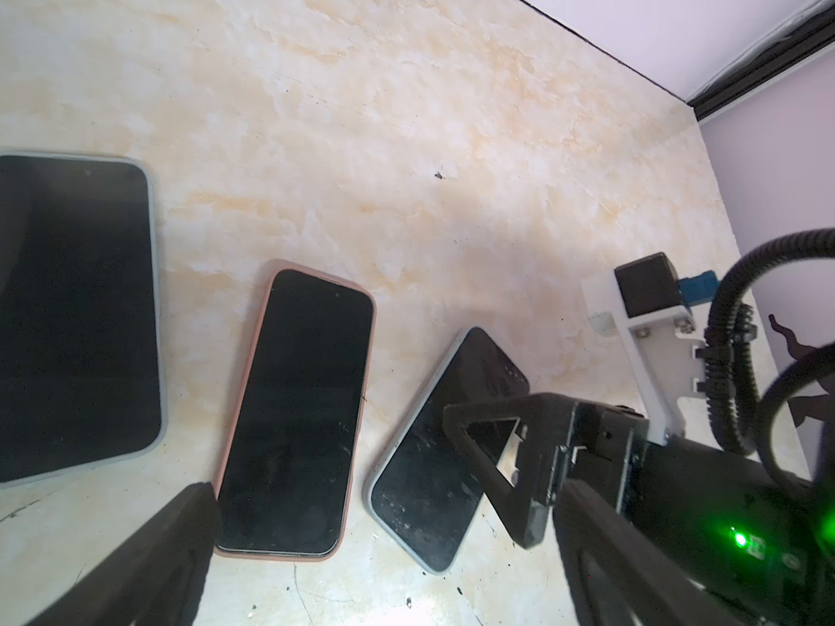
Suppose the grey-cased phone at pixel (64, 318) is pushed on its left side, camera view. Does it slide toward the pink-cased phone at pixel (298, 413)?

Yes

To slide the pink-cased phone at pixel (298, 413) until it touches the grey-cased phone at pixel (64, 318), which way, left or right, must the pink-cased phone at pixel (298, 413) be pushed as seen in the image?

Left

